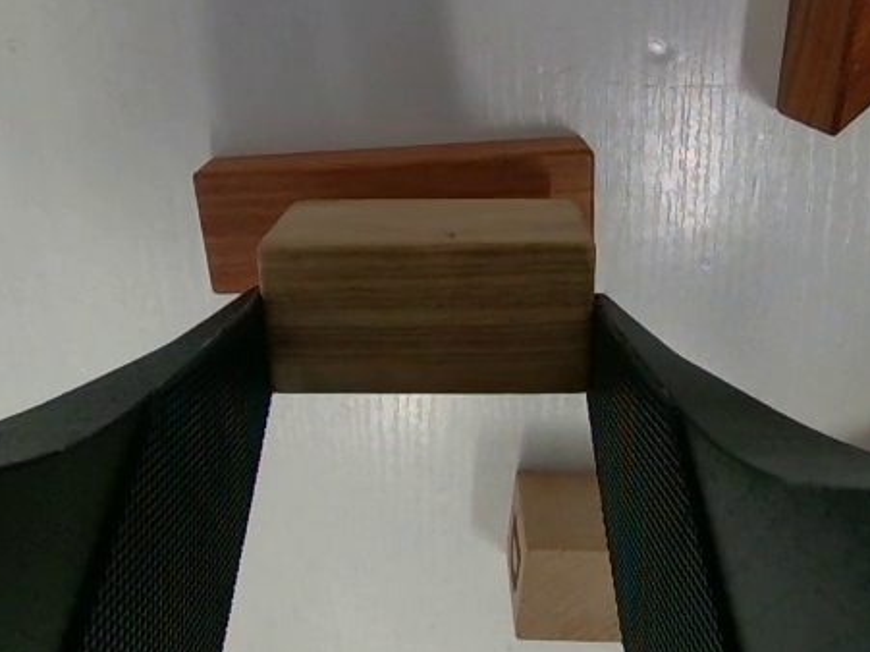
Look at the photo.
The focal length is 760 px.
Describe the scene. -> Two dark gripper fingers hold a tan wooden block above a pale, glossy surface. A reddish-brown wooden block lies partly hidden behind it, with another at the top right. A light wooden block sits at the lower right, partly covered by a finger.
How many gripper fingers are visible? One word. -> Two
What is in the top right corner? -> It is the end of a reddish-brown wooden block.
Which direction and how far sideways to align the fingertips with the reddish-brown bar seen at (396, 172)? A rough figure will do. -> Measured sideways from the fingers, the position of the reddish-brown bar seen at (396, 172) is 1 centimetre to the left.
